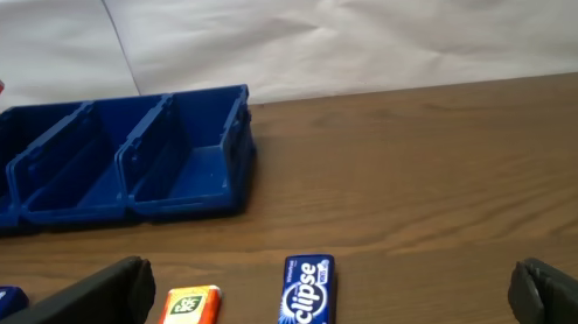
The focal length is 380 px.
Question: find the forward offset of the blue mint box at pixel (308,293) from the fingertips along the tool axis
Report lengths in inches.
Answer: 4.4 in or so.

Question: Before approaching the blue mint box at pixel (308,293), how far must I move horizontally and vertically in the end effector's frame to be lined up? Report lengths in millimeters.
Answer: Shift 22 mm to the left and 147 mm down.

